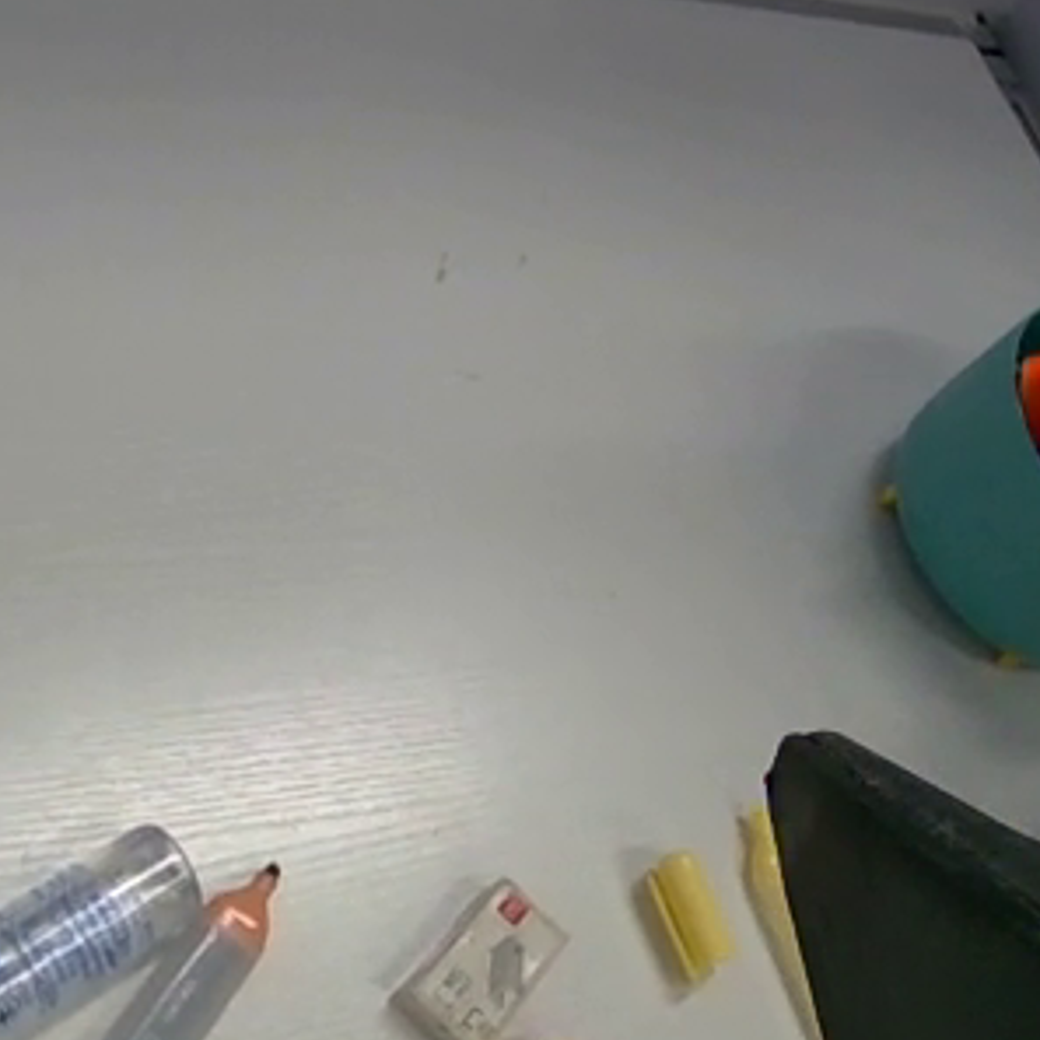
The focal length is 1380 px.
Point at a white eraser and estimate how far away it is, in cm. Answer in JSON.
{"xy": [463, 992], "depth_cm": 42.5}
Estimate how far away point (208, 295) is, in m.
0.523
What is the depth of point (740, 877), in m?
0.506
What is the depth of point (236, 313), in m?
0.524
